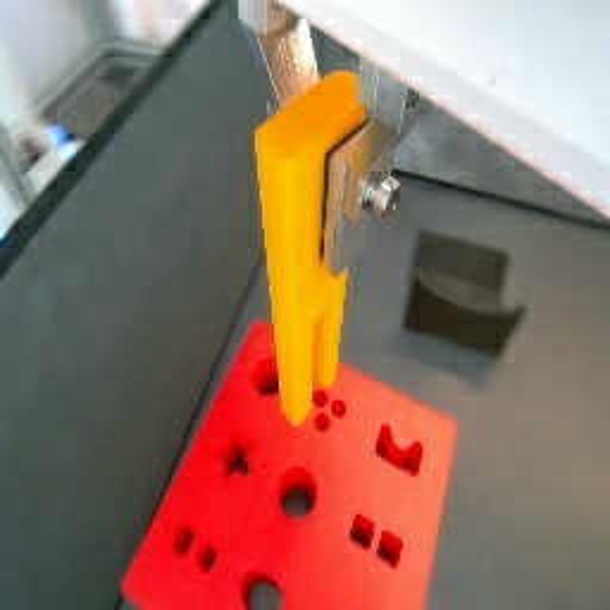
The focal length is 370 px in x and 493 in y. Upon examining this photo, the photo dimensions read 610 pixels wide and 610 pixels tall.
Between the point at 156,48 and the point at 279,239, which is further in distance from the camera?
the point at 156,48

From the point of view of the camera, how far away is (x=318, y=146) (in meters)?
0.113

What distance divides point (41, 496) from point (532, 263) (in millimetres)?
610

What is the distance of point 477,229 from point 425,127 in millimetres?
149

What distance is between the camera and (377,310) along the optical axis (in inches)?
19.39

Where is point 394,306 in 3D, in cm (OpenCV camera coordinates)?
(12.8, -0.1, 49.5)

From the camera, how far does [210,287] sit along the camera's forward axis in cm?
46.5

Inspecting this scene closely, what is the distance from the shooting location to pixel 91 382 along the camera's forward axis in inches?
13.96

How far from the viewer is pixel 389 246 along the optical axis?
0.544 meters

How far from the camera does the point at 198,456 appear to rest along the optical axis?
1.175ft

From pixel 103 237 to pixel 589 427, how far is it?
0.548 metres

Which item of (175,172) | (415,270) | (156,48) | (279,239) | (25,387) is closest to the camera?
(279,239)

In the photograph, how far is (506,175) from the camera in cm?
57.0

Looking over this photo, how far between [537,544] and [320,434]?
226 mm

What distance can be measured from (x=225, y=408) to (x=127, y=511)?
0.118m

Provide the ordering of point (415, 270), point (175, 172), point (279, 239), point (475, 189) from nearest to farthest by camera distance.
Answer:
point (279, 239), point (175, 172), point (415, 270), point (475, 189)

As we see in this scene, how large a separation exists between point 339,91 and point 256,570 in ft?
0.971

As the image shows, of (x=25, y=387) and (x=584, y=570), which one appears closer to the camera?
(x=25, y=387)

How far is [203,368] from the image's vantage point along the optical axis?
44.1cm

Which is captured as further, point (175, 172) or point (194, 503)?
point (175, 172)

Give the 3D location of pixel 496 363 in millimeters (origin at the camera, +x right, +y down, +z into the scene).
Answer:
(242, 51, 452)

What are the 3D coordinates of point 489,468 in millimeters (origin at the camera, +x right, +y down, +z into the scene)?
(204, 129, 394)

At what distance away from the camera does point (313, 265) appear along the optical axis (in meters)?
0.149
